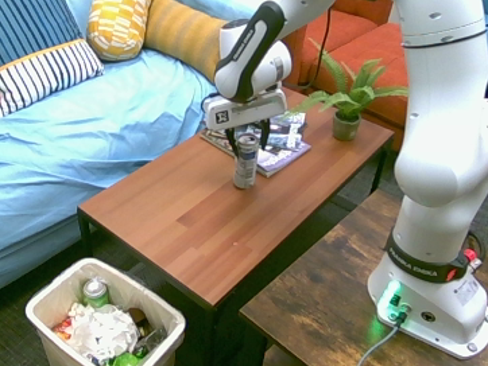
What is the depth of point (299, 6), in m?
0.936
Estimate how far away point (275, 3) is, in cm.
95.3
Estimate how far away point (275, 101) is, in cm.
128.5
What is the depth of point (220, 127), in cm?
128.9
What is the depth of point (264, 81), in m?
1.104
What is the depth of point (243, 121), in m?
1.294
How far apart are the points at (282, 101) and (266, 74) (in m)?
0.200
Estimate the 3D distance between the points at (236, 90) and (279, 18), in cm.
18.8
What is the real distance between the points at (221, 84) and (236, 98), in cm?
4.3
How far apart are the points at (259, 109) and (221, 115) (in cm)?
9.3
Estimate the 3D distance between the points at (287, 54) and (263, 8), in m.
0.188
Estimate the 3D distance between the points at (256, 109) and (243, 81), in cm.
23.2
